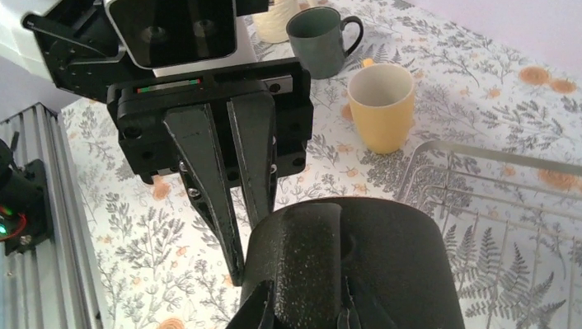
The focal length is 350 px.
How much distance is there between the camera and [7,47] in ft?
0.852

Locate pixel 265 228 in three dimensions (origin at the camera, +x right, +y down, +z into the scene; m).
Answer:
(-0.009, 0.023, 0.127)

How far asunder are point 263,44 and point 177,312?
534 millimetres

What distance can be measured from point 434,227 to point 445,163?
1.198 feet

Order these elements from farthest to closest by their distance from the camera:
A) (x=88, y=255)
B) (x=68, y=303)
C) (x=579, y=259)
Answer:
(x=88, y=255)
(x=68, y=303)
(x=579, y=259)

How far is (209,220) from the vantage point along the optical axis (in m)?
0.174

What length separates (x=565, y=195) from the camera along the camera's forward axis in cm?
38.8

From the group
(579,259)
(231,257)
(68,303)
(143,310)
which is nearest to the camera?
(231,257)

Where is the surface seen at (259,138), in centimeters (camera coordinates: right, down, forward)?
(-1.4, -1.1, 16.0)

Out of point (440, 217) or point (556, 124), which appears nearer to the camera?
point (440, 217)

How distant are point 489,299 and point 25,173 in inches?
29.30

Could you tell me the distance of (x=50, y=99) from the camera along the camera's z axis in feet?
2.703

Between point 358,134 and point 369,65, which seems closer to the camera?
point 369,65

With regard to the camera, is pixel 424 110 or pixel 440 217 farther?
pixel 424 110

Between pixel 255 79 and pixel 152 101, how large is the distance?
0.177 ft

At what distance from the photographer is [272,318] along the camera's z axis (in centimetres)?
6.9

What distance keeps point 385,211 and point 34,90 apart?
0.924m

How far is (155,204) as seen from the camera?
545mm

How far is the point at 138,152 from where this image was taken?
0.183m

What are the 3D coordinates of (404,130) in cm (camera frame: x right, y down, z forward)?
(14.8, -4.4, 45.6)

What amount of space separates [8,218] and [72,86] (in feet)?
1.417

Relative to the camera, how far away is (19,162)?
2.270 feet

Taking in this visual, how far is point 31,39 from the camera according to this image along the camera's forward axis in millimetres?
244
